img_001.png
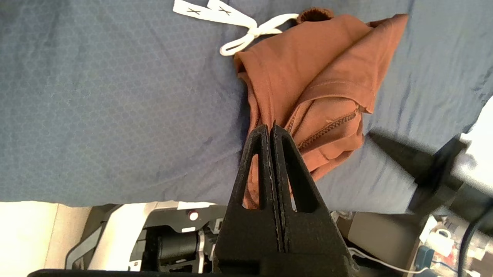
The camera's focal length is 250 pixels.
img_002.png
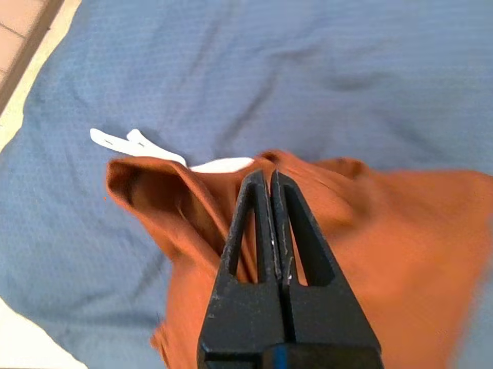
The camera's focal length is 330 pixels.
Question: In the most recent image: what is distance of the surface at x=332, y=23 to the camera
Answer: 24.7 centimeters

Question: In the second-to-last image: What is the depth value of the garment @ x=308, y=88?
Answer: 29.9 centimeters

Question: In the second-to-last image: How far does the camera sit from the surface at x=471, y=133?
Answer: 89.3 centimeters

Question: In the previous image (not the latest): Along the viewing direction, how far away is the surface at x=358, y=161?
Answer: 53.5 centimeters

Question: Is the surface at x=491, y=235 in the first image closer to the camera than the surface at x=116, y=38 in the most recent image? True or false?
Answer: True

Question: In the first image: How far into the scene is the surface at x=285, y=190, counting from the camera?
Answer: 8.9 centimeters

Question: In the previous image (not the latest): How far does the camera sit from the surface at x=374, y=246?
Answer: 130.3 centimeters

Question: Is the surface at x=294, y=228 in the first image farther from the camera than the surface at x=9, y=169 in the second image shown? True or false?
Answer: False

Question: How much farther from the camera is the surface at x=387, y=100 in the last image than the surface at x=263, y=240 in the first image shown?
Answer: 15.8 centimeters

